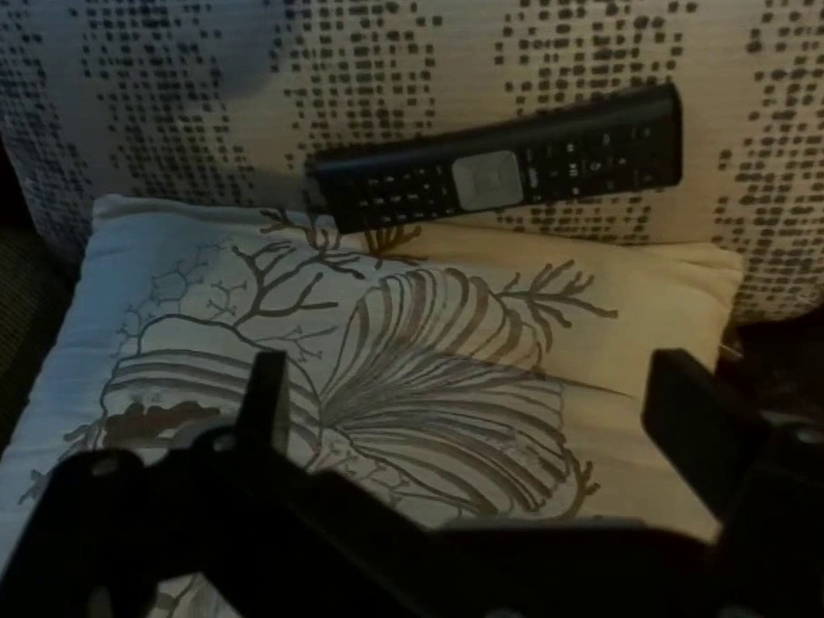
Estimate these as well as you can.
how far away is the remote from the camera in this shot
I'd estimate 13.1 inches.

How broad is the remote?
Just about 1.8 inches.

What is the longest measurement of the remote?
It measures roughly 7.3 inches.

